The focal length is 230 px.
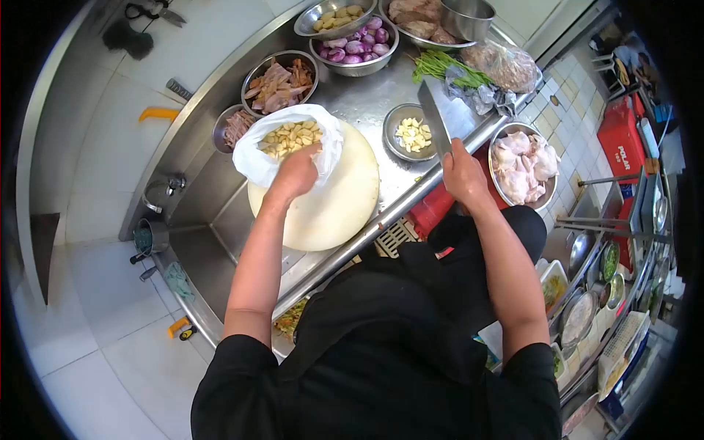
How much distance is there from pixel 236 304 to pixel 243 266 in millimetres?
73

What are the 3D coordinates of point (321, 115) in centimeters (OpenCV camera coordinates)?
(-5.6, -22.1, 41.3)

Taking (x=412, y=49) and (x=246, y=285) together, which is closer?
(x=246, y=285)

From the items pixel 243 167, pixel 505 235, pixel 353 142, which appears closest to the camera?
pixel 505 235

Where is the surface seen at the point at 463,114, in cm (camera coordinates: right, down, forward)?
(36.1, -35.1, 58.4)

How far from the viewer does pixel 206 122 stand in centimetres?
62.9

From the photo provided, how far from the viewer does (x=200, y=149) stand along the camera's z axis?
27.12 inches

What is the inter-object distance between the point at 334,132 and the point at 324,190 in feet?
0.584

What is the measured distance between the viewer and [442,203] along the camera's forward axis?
0.931 metres

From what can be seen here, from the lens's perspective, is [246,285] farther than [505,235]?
Yes

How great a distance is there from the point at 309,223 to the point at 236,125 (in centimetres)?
41.8

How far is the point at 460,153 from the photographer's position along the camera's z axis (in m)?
0.356

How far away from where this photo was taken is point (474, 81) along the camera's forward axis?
0.542 metres

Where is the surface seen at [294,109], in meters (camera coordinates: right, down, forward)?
(-0.112, -0.238, 0.409)

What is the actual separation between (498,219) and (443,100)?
478mm

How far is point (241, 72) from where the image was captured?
0.545 metres

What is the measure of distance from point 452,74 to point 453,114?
0.145 metres

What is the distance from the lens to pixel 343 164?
55.0 centimetres

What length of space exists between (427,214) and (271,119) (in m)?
0.662

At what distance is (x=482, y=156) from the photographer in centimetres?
87.2

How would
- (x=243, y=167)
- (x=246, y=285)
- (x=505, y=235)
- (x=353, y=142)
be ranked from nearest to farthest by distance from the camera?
1. (x=505, y=235)
2. (x=246, y=285)
3. (x=243, y=167)
4. (x=353, y=142)

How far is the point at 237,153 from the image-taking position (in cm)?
45.4
